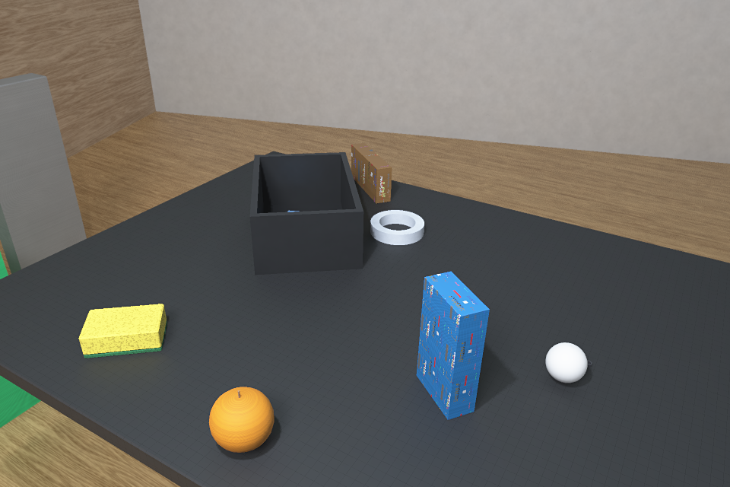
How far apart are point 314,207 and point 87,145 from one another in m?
3.52

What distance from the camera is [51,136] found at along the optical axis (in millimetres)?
2189

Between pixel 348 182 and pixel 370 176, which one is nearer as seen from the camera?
pixel 348 182

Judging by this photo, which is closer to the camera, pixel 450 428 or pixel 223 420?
pixel 223 420

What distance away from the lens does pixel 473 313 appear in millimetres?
692

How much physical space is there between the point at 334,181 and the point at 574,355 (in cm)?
68.7

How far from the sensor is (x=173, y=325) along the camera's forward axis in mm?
935

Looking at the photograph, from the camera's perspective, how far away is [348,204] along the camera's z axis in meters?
1.17

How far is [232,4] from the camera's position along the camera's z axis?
4435 millimetres

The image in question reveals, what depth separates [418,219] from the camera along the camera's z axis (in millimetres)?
1225

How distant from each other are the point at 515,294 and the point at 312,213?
38.6cm

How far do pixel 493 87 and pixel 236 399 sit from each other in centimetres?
399.9

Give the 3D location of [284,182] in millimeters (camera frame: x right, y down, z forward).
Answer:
(-179, -137, 1297)

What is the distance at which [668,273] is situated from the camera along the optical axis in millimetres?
1101

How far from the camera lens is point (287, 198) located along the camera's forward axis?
1318 millimetres

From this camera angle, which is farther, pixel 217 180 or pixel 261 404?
pixel 217 180

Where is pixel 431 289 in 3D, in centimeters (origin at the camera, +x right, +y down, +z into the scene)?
(8.5, 5.9, 74.6)
